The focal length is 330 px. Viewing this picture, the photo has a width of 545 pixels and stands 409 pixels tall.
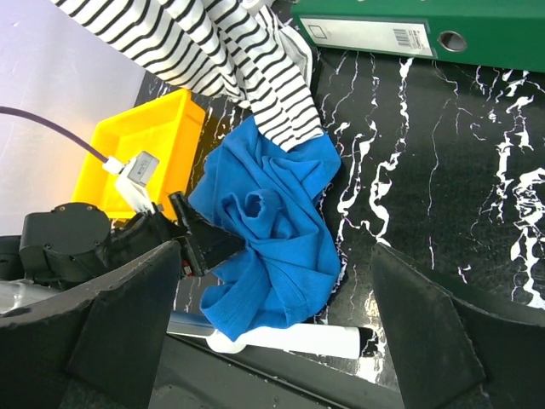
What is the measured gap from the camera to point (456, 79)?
0.361 metres

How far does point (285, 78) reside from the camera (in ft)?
1.558

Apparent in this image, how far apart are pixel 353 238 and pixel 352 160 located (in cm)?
9.8

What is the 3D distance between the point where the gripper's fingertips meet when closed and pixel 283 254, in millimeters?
233

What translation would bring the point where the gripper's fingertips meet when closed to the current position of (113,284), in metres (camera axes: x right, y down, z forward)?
(-0.046, 0.003, -0.052)

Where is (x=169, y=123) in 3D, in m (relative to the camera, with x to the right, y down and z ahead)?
(-0.230, -0.183, 0.717)

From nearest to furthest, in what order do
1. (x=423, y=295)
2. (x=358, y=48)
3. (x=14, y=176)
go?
1. (x=423, y=295)
2. (x=358, y=48)
3. (x=14, y=176)

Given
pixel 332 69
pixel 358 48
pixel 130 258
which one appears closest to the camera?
pixel 130 258

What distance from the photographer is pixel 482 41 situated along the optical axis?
1.031 ft

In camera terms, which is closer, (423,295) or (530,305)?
(423,295)

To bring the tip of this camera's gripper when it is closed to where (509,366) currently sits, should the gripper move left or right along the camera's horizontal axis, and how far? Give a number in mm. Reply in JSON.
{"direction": "right", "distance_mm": 44}

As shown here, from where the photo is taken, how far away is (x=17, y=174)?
2.324 ft

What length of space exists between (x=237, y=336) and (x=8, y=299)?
0.709ft

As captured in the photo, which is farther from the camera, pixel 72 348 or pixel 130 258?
pixel 130 258

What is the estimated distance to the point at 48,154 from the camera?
29.59 inches

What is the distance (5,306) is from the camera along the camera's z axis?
0.816 feet

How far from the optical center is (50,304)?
0.271 ft

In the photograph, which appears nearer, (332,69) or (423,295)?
(423,295)

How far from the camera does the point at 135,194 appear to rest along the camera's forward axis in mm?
385

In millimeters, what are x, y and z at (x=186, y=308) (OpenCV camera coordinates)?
(-139, 156, 515)

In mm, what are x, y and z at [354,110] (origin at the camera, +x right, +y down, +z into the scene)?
(102, -127, 432)

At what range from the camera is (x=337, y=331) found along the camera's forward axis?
13.09 inches

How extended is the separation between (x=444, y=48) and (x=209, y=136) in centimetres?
40.3

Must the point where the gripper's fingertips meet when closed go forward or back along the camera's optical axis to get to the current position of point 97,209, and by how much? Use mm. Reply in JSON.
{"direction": "forward", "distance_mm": 163}

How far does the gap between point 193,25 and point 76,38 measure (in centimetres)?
59.5

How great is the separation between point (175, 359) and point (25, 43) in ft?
2.420

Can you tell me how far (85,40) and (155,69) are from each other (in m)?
0.438
